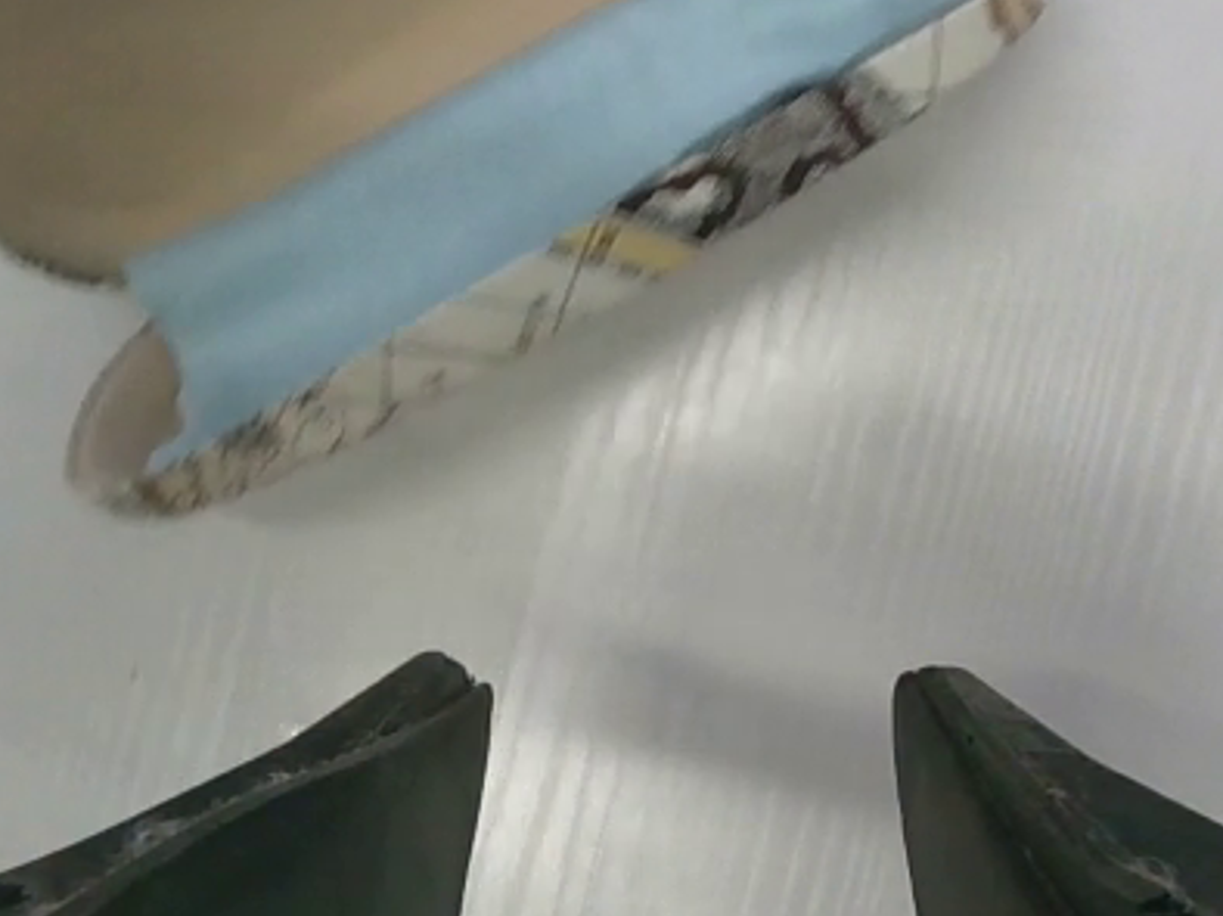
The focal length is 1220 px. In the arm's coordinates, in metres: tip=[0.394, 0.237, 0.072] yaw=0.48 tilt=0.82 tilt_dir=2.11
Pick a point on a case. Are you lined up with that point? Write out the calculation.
Case: at (200, 4)
Spot straight below the gripper: (715, 629)
Offset right in the picture ≈ -0.072 m
Offset up in the picture ≈ 0.094 m
Picture right, in the arm's axes = (cos(yaw), sin(yaw)) = (cos(0.48), sin(0.48)) = (0.887, 0.462)
Picture up, in the arm's axes = (-sin(yaw), cos(yaw)) = (-0.462, 0.887)
Move = offset right * picture right + offset up * picture up = -0.072 * (0.887, 0.462) + 0.094 * (-0.462, 0.887) = (-0.107, 0.050) m
Target = tip + move = (0.394, 0.237) + (-0.107, 0.050) = (0.287, 0.287) m
Distance to move = sqrt((-0.107)^2 + 0.050^2) = 0.118 m
Lined up (within 0.02 m)? 0.118 >= 0.02, so no
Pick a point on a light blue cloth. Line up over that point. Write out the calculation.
Light blue cloth: at (296, 284)
Spot straight below the gripper: (715, 629)
Offset right in the picture ≈ -0.063 m
Offset up in the picture ≈ 0.056 m
Picture right, in the arm's axes = (cos(yaw), sin(yaw)) = (cos(0.48), sin(0.48)) = (0.887, 0.462)
Picture up, in the arm's axes = (-sin(yaw), cos(yaw)) = (-0.462, 0.887)
Move = offset right * picture right + offset up * picture up = -0.063 * (0.887, 0.462) + 0.056 * (-0.462, 0.887) = (-0.082, 0.021) m
Target = tip + move = (0.394, 0.237) + (-0.082, 0.021) = (0.312, 0.258) m
Distance to move = sqrt((-0.082)^2 + 0.021^2) = 0.085 m
Lined up before the move (within 0.02 m)? 0.085 >= 0.02, so no
